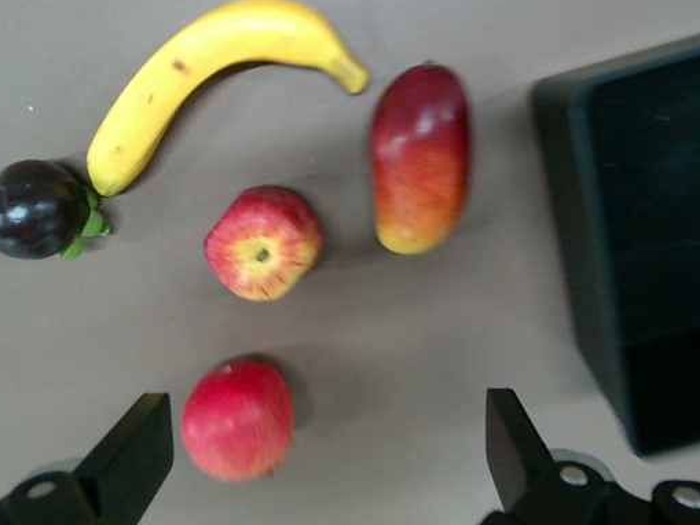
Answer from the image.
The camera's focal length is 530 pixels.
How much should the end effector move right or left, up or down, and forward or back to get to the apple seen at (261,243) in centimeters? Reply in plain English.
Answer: Approximately 5.2 centimeters left, 2.3 centimeters up and 15.7 centimeters forward.
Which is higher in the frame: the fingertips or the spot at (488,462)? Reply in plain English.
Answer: The fingertips are higher in the frame.
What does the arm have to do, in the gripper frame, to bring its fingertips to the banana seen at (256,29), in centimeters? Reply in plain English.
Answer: Measured from the fingertips in the gripper frame, the banana seen at (256,29) lies 5.3 centimeters left, 14.8 centimeters up and 15.7 centimeters forward.
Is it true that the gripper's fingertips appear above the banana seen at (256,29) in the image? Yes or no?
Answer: No.
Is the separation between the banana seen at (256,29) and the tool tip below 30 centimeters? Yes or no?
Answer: yes
